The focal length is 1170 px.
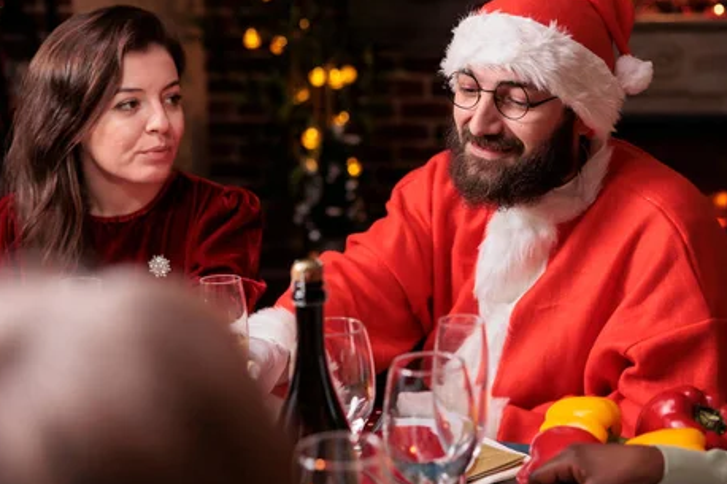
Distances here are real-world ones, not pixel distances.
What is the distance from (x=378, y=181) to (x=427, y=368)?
3554mm

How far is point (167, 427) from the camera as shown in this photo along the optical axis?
49cm

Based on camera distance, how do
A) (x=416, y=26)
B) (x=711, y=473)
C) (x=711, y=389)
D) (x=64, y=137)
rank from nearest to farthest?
(x=711, y=473) → (x=711, y=389) → (x=64, y=137) → (x=416, y=26)

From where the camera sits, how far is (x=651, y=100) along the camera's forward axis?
4499mm

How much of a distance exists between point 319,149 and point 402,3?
78 cm

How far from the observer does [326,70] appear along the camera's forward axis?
4.30 m

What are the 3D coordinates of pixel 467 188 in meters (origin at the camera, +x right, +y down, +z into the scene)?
(0.19, -0.10, 2.08)

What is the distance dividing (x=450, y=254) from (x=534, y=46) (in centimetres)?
42

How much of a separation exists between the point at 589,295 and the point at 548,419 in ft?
1.77

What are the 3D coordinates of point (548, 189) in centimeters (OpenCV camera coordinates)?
(33, -9, 205)

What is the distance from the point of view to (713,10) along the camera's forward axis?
14.4 ft

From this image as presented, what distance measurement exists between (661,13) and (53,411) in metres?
4.21

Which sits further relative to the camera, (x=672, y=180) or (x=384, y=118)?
(x=384, y=118)

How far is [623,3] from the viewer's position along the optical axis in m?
2.18

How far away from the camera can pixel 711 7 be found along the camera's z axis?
4.39m

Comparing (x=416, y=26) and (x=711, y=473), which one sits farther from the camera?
(x=416, y=26)

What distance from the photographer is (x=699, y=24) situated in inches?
173

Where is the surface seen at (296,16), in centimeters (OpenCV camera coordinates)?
(-24, -82, 424)

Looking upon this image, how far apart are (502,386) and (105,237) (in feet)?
2.66

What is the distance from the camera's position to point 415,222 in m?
2.20

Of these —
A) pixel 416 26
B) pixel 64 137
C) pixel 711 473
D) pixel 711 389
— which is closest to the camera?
pixel 711 473

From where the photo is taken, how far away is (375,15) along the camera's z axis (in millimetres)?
4641
